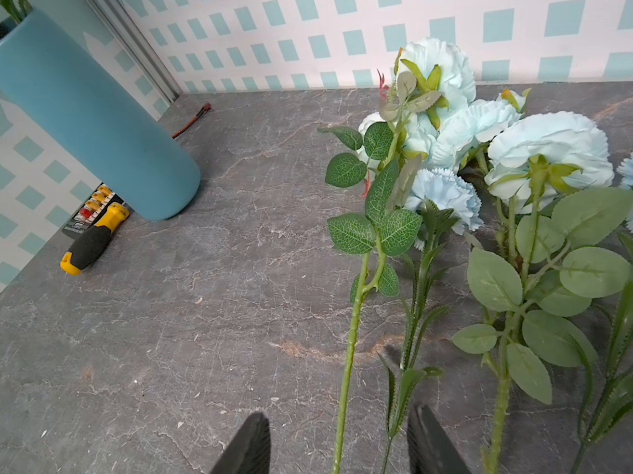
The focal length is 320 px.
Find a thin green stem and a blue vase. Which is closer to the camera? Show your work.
Thin green stem: at (364, 266), depth ≈ 24.9 cm
Blue vase: at (40, 67), depth ≈ 30.0 cm
Compare the depths: 24.9 < 30.0
Closer: thin green stem
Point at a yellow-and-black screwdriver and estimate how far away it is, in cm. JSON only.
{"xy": [88, 246], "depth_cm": 43.8}
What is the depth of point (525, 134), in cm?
23.6
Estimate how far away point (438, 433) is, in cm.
7.9
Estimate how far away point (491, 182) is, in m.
0.260
